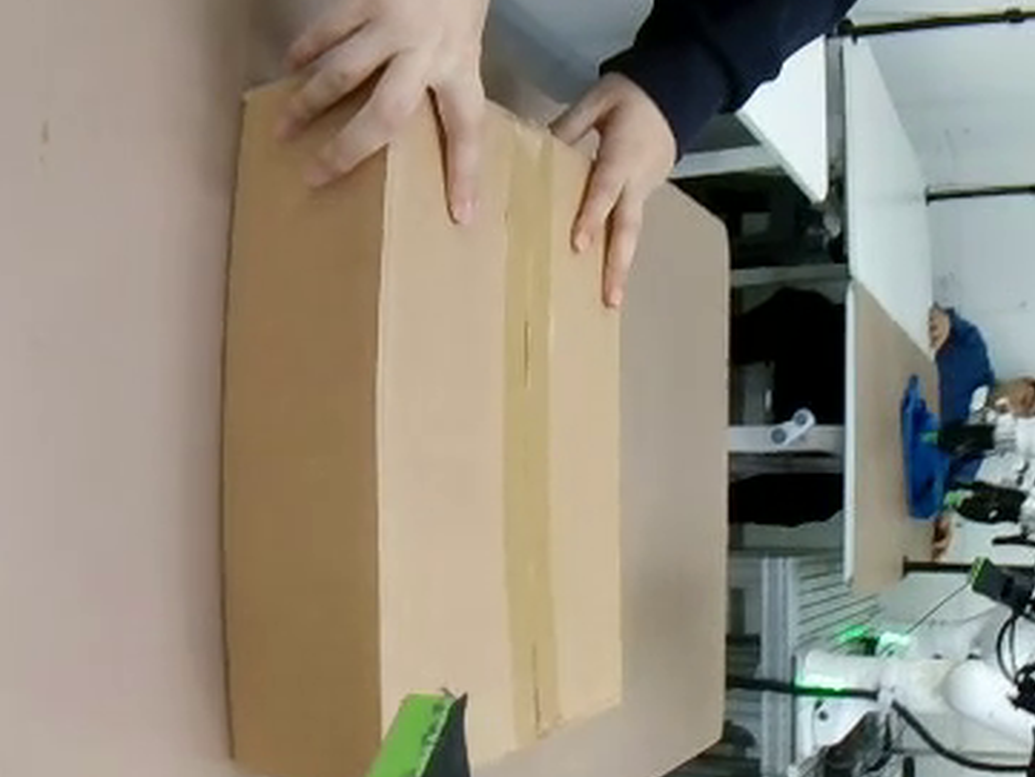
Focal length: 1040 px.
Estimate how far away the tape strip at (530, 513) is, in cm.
57.9
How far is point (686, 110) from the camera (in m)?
0.657
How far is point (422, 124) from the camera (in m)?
0.468
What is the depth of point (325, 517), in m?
0.458
